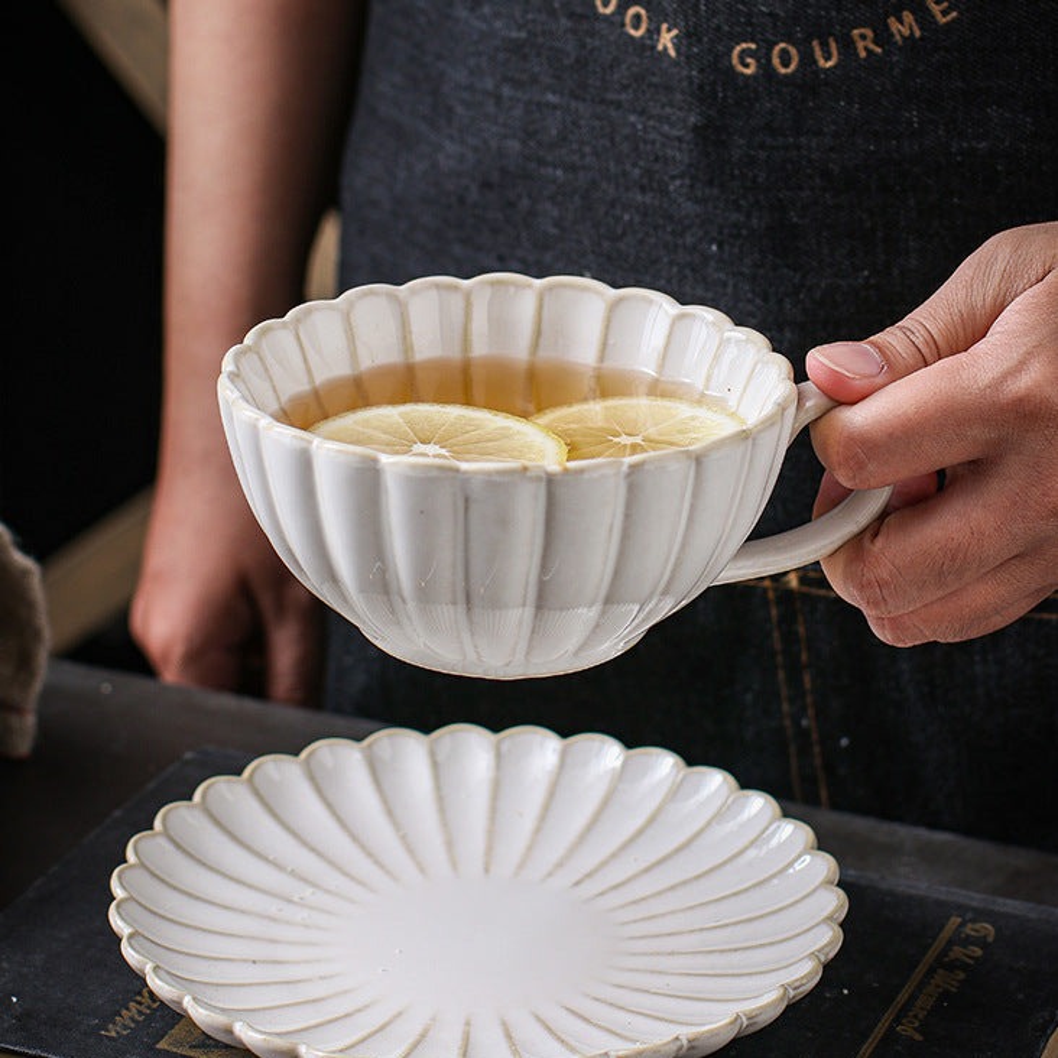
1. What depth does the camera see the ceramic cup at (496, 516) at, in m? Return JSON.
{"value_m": 0.456}
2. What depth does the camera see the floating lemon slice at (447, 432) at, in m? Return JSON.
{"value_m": 0.494}
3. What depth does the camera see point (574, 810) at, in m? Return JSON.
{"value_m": 0.601}
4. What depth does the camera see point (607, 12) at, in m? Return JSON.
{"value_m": 0.664}
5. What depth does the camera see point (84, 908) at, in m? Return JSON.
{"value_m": 0.572}
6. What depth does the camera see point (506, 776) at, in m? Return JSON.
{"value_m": 0.613}
